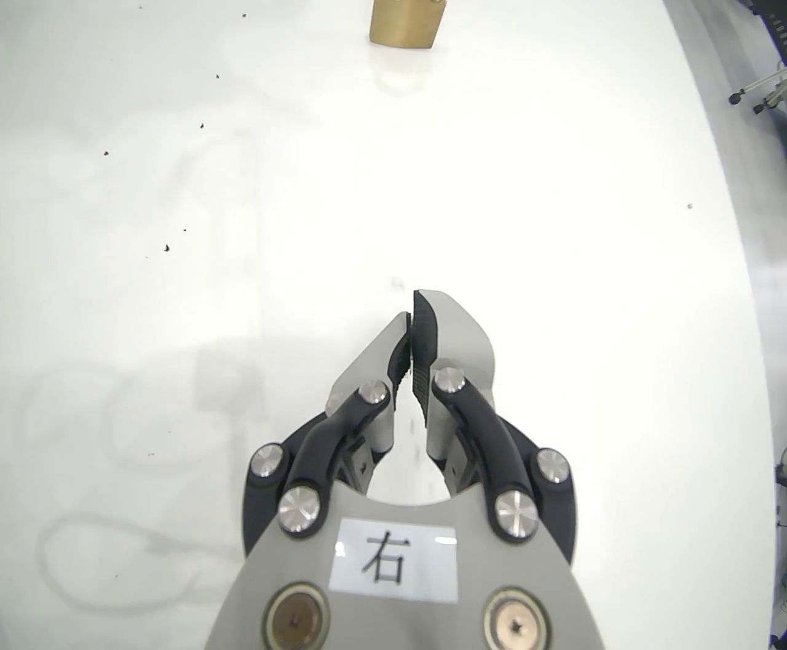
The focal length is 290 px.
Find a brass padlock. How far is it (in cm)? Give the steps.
Position in the image: (400, 23)
Opposite edges: (371, 24), (439, 24)
Apparent size = 439 - 371 = 68 px
Actual size ≈ 4.5 cm
Depth = focal length * actual size / apparent size = 290 * 4.5 / 68 = 19.2 cm
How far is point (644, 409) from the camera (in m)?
0.19
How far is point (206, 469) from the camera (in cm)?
14.4
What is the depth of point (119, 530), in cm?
13.1
